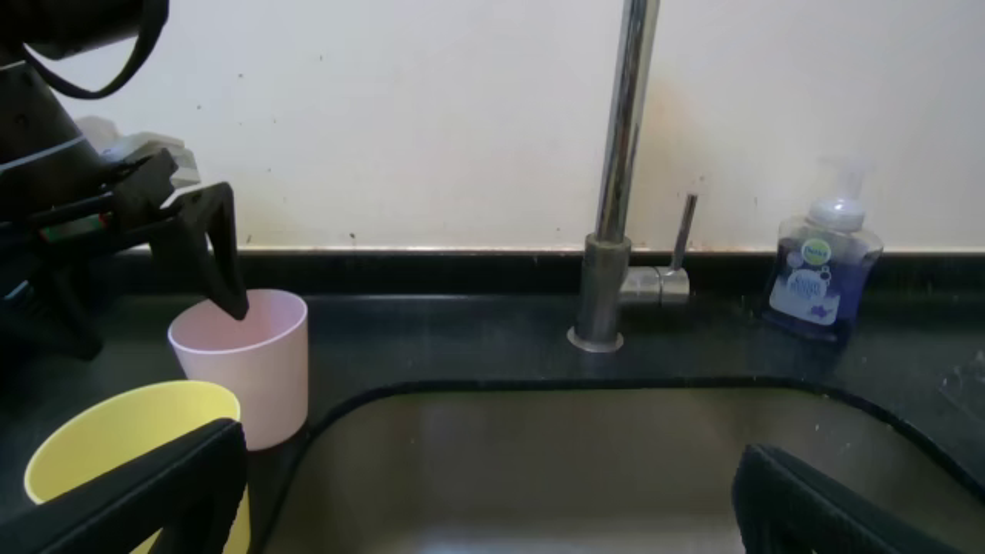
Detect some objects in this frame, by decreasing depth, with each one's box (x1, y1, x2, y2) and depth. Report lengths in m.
- purple soap bottle: [760, 159, 883, 343]; 0.429 m
- metal faucet: [568, 0, 697, 352]; 0.404 m
- sink: [265, 388, 985, 554]; 0.333 m
- pink cup: [168, 289, 308, 451]; 0.286 m
- yellow cup: [25, 380, 249, 554]; 0.241 m

